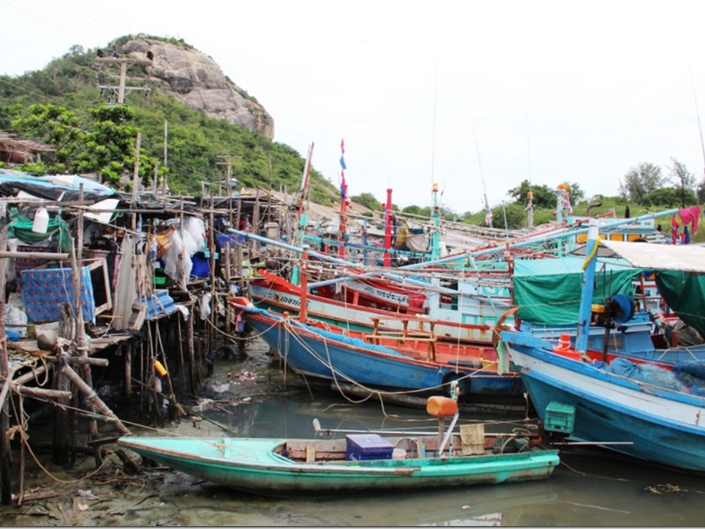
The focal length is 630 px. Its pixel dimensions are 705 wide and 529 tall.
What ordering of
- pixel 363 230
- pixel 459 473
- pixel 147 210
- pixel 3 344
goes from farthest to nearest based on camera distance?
pixel 363 230
pixel 147 210
pixel 459 473
pixel 3 344

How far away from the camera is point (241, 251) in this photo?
1871 cm

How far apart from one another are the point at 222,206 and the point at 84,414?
1205 cm

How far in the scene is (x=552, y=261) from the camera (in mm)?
12787

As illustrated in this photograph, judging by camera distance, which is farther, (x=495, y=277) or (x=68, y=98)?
(x=68, y=98)

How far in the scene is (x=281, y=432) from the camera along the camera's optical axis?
11.5m

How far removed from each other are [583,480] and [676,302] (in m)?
4.05

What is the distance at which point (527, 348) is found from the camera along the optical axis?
10.00 meters

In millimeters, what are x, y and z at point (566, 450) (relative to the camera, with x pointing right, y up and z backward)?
(3524, -3061, -10459)

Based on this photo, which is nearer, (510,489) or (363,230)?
(510,489)

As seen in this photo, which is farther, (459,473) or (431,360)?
(431,360)

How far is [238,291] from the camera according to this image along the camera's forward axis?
17.5 meters

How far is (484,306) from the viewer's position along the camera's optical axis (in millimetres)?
15521

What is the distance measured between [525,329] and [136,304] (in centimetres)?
769

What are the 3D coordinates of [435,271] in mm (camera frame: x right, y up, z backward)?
(1737, -137, -13272)

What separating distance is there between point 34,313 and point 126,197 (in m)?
4.17

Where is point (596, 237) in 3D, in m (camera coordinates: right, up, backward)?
(3.94, 0.43, -10.22)

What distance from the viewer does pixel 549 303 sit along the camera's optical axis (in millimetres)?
11482

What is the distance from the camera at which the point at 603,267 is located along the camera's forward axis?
36.6ft

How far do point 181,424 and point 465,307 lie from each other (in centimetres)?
751

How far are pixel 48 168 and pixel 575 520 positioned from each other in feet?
63.6

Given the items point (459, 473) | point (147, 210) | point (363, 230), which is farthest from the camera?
point (363, 230)

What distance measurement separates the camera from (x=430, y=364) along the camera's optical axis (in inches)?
502
